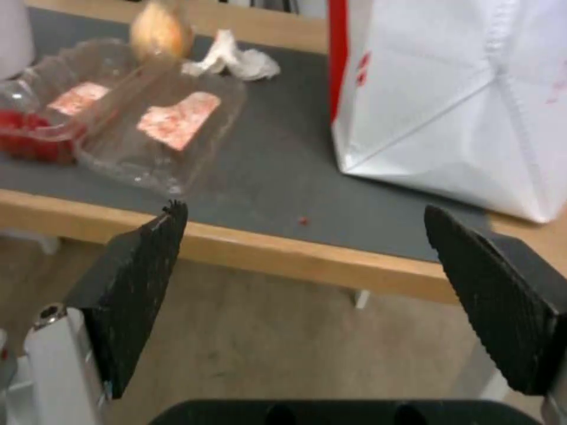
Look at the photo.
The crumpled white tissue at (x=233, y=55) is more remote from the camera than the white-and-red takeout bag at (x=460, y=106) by 7 inches.
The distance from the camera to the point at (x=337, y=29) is 11 inches.
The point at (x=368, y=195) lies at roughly 11 inches from the camera.
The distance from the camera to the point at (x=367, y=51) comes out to 10 inches.
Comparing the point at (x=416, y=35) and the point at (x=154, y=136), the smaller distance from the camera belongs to the point at (x=416, y=35).
